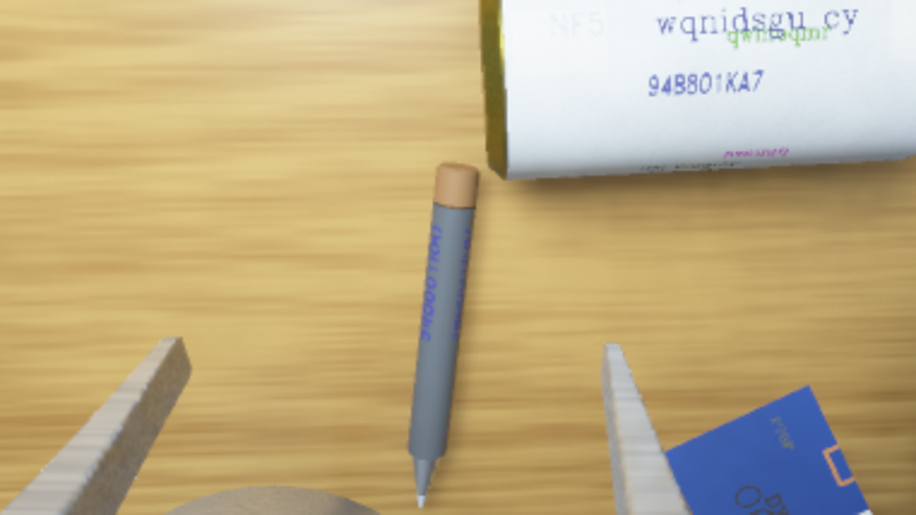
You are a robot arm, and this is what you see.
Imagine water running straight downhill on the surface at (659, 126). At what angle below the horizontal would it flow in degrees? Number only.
31
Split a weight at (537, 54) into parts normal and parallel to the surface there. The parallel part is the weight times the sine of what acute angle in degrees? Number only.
3
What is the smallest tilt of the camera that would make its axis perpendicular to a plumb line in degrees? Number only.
73
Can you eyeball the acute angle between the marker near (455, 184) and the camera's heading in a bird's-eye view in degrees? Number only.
3
